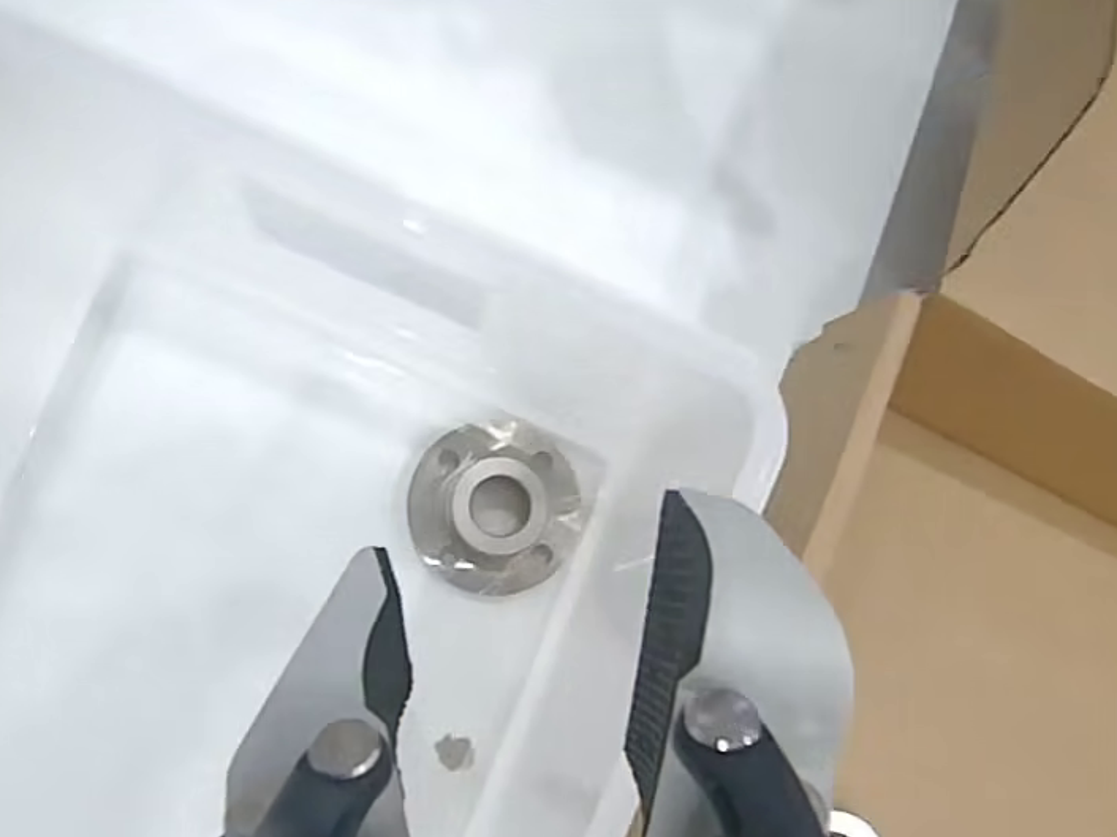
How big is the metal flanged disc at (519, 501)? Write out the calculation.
Actual size ≈ 5.8 cm
Endpoints: (410, 527), (579, 488)
Size in the image = √((579 − 410)² + (527 − 488)²) = 173 px
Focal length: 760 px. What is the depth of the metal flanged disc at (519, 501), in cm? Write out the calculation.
Distance = focal length × actual size ÷ size in the image = 760 × 5.8 ÷ 173 = 25.5 cm
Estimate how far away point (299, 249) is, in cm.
24.4
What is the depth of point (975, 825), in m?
0.29
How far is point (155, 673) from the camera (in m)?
0.24
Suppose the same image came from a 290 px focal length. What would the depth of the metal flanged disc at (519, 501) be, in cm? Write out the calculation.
Distance = focal length × actual size ÷ size in the image = 290 × 5.8 ÷ 173 = 9.7 cm
